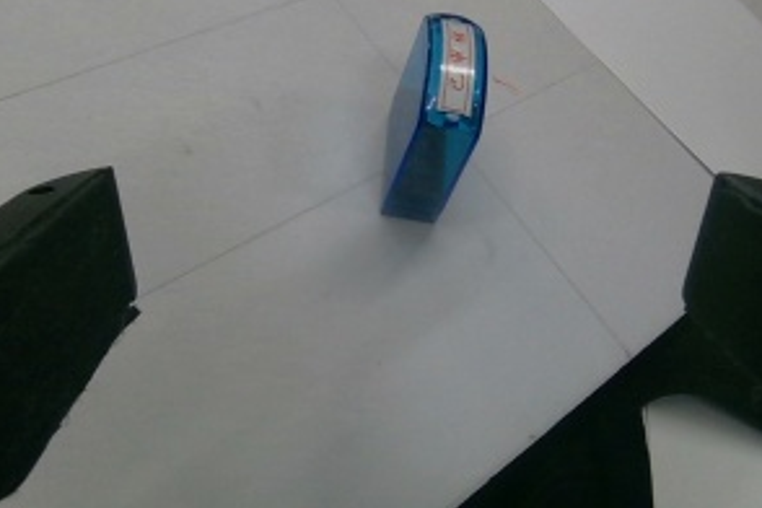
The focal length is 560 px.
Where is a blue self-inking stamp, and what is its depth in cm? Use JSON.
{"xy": [436, 112], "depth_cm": 16.2}
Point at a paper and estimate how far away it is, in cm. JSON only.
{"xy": [734, 94], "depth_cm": 27.0}
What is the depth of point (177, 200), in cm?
19.3
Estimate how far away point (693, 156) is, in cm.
24.7
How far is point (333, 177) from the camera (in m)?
0.209
